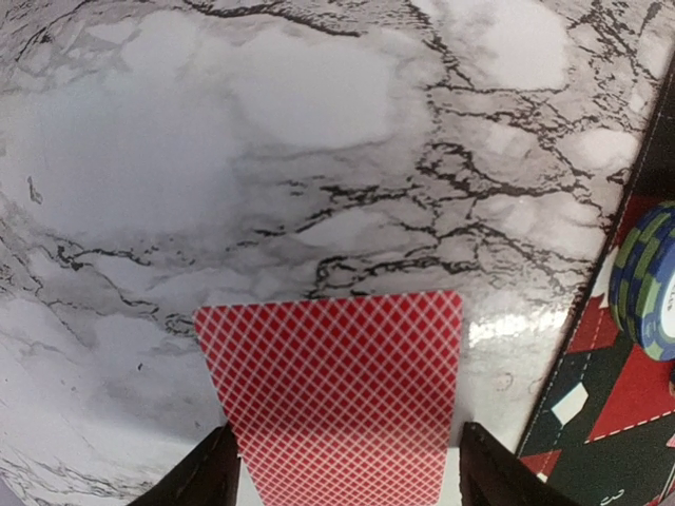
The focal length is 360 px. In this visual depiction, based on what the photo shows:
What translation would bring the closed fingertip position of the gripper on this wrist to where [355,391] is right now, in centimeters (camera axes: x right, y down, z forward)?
(0.2, -2.1, -0.9)

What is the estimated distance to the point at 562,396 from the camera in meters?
0.09

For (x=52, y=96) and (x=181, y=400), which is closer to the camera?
(x=52, y=96)

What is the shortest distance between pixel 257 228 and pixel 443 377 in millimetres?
57

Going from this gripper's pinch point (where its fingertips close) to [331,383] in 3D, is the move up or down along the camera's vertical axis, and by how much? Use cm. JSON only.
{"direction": "up", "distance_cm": 2.3}

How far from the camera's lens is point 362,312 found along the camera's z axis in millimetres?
77

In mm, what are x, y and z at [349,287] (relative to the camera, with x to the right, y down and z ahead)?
(1, 6, 76)

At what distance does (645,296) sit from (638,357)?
0.04 meters

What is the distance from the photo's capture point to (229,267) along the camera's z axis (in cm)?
7.5

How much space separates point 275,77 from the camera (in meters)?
0.06

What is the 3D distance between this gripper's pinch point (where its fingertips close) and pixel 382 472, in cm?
1.6

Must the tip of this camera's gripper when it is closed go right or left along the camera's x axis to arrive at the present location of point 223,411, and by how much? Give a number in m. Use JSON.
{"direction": "left", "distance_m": 0.035}

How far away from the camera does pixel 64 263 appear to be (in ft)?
0.24

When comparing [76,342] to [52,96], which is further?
[76,342]

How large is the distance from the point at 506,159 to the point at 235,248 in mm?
60

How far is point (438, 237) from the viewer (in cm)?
7.2

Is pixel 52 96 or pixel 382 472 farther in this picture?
pixel 382 472

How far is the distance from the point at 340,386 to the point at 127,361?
60 mm

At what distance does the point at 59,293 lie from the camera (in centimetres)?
7.8

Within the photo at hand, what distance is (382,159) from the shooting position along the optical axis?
67 mm

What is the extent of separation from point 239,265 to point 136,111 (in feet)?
0.14

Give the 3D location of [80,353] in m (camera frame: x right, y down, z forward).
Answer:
(-0.080, 0.028, 0.085)

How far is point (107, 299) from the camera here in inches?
3.08

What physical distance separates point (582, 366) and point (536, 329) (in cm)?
2.2

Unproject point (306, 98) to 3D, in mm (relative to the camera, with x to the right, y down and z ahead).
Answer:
(-7, -31, 63)
